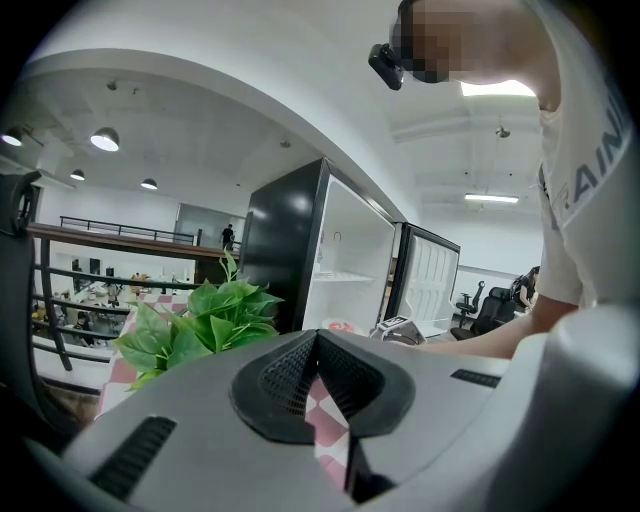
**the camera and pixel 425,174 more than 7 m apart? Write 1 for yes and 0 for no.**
0

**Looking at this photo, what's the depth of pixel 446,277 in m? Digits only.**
0.57

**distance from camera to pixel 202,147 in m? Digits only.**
2.38

